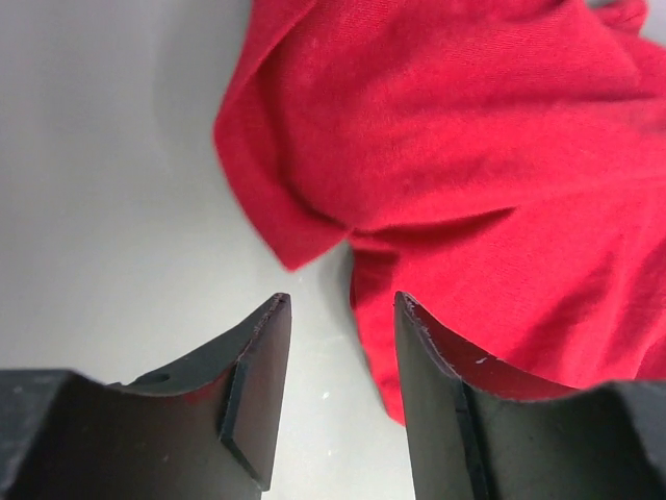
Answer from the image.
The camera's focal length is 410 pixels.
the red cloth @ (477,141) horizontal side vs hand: right
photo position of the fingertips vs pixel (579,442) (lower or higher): higher
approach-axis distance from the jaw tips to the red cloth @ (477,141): 0.076 meters
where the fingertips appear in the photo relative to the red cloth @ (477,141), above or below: below
